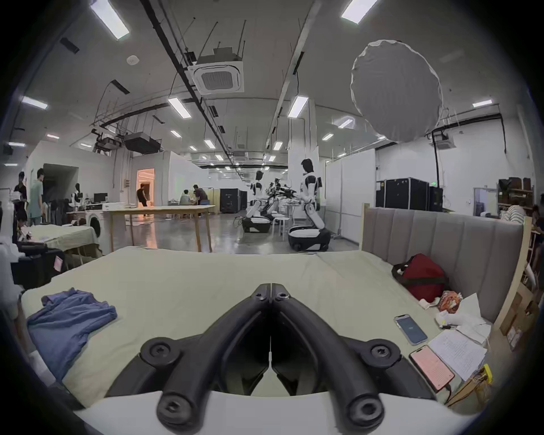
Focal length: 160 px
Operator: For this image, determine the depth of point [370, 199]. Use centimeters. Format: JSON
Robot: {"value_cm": 244.6}
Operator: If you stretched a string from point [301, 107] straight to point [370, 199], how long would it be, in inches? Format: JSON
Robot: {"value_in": 124.6}
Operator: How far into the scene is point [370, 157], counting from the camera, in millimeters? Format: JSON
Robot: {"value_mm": 2364}
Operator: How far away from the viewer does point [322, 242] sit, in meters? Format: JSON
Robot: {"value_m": 2.521}
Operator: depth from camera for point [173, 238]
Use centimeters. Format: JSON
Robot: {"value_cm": 342.1}
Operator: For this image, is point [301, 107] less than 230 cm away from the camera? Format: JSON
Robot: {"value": false}
